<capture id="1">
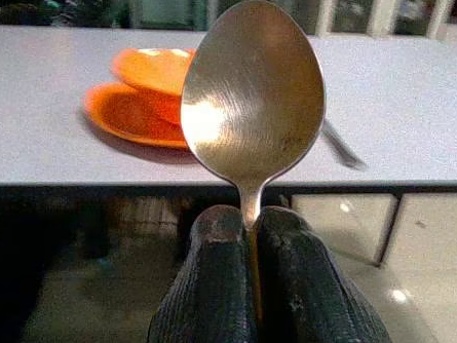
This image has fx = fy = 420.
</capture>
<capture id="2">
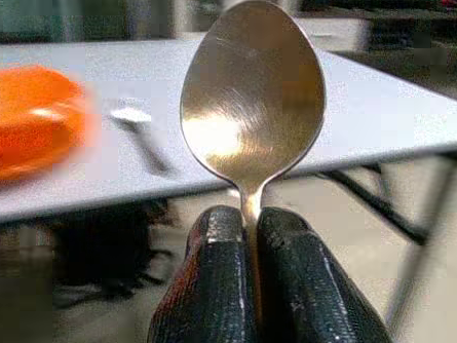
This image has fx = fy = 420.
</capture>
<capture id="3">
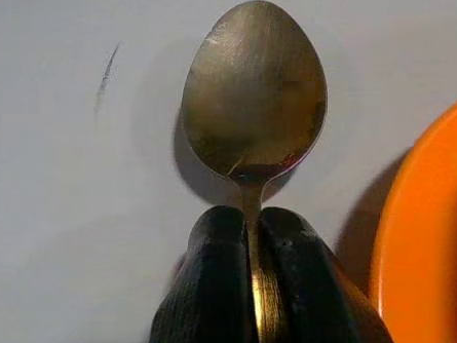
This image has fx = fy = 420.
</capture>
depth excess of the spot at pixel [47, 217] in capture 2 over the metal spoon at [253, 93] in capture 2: 22.7 centimeters
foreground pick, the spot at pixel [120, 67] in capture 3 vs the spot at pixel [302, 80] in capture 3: the spot at pixel [302, 80] in capture 3
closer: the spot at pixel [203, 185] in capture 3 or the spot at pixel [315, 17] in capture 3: the spot at pixel [203, 185] in capture 3
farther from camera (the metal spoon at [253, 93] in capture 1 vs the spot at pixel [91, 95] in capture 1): the spot at pixel [91, 95] in capture 1
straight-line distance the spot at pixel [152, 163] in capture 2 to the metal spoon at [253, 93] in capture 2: 31.1 centimeters
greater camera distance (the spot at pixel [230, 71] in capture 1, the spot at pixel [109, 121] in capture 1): the spot at pixel [109, 121] in capture 1
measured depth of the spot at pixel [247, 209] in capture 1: 11.2 centimeters
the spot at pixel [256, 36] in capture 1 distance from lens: 12.6 centimeters
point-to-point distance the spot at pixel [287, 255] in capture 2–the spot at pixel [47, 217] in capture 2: 32.6 centimeters
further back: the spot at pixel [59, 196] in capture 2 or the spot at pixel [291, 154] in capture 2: the spot at pixel [59, 196] in capture 2
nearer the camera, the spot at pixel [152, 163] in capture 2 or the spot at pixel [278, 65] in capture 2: the spot at pixel [278, 65] in capture 2
